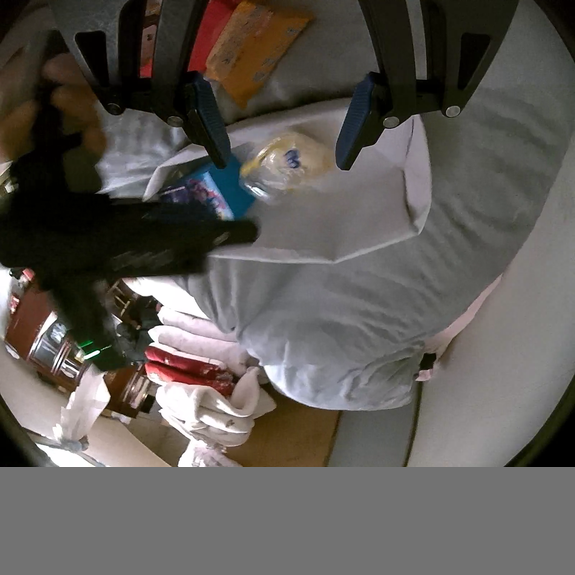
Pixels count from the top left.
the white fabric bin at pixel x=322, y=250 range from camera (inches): 9.0
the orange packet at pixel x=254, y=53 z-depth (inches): 4.7
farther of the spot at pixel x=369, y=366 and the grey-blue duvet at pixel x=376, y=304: spot at pixel x=369, y=366
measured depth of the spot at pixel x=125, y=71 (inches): 1.8
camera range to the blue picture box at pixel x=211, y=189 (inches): 10.5
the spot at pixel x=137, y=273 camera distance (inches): 3.5
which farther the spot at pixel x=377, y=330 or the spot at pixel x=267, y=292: spot at pixel x=267, y=292
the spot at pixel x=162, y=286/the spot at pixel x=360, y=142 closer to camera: spot at pixel x=360, y=142
